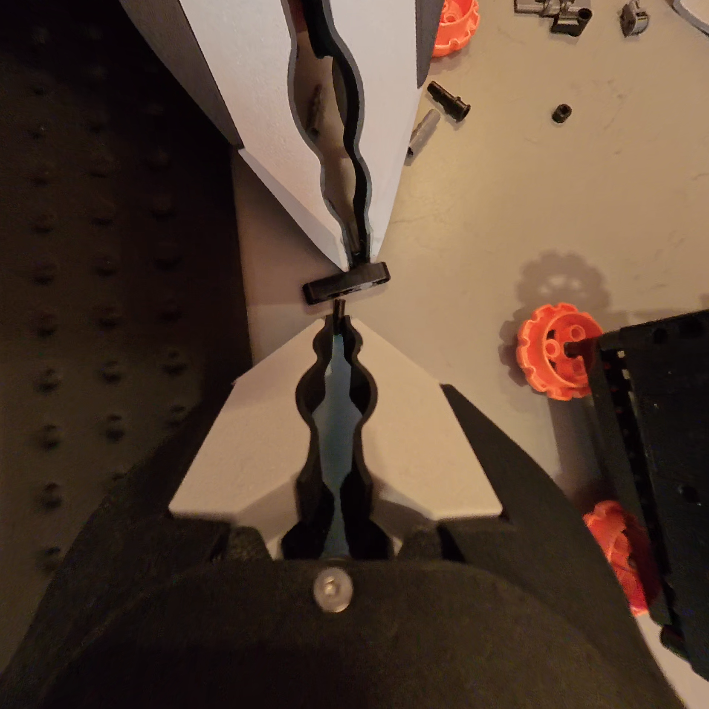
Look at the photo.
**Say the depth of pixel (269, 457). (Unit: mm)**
About 73 millimeters.

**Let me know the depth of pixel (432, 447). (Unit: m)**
About 0.077 meters.

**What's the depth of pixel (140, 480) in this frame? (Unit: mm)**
About 67 millimeters.

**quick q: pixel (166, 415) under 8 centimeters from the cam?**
No.

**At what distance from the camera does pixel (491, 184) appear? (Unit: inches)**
About 6.7 inches.

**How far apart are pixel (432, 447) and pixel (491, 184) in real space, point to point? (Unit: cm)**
About 14.7 centimeters.

